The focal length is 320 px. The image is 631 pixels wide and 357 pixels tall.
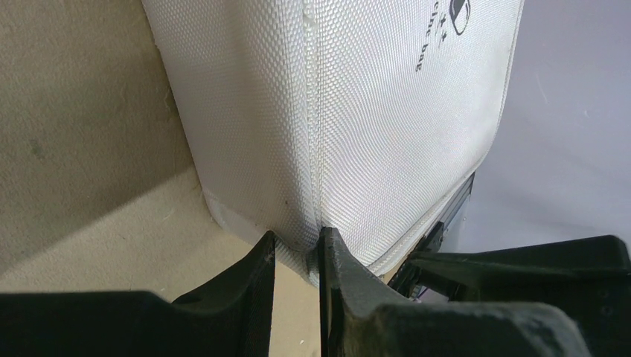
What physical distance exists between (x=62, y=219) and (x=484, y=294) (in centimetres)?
25.3

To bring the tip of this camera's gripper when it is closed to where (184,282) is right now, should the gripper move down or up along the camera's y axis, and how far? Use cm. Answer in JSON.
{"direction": "down", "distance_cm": 3.5}

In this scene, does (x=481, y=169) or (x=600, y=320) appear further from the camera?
(x=481, y=169)

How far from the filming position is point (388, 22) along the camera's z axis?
0.128m

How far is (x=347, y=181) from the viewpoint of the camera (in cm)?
13.7

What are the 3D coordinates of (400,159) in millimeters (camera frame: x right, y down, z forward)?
(42, -11, 166)

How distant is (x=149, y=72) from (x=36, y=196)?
66 mm

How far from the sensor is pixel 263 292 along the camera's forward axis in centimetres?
9.9

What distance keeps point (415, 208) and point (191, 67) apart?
0.471 ft

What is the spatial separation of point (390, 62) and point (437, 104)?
2.32 inches

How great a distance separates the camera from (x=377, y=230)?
16.9 cm

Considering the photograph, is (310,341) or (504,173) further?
(504,173)

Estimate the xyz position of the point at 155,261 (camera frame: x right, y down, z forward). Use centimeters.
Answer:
(-8.8, 4.2, 16.8)

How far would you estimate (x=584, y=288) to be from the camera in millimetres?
188

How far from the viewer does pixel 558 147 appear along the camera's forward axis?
608 millimetres

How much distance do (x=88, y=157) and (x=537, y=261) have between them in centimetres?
24.7

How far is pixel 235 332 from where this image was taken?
0.066 meters

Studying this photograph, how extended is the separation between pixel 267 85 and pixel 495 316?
0.088 m

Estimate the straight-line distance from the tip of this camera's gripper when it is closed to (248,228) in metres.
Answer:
0.029

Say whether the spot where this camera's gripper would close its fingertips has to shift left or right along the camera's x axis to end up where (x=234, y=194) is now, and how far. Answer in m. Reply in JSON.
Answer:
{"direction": "left", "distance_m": 0.033}

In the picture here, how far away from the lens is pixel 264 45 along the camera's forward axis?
0.094 meters

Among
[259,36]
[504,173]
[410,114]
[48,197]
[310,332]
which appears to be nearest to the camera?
[259,36]

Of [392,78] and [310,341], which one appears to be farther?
[310,341]

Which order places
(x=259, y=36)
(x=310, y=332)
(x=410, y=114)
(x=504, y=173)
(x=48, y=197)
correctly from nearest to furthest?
(x=259, y=36) → (x=48, y=197) → (x=410, y=114) → (x=310, y=332) → (x=504, y=173)

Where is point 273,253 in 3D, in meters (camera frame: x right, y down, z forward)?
(-0.018, 0.027, 0.120)

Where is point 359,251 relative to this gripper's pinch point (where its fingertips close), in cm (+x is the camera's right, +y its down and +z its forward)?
(2.7, 1.0, 1.3)

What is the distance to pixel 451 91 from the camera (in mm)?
190
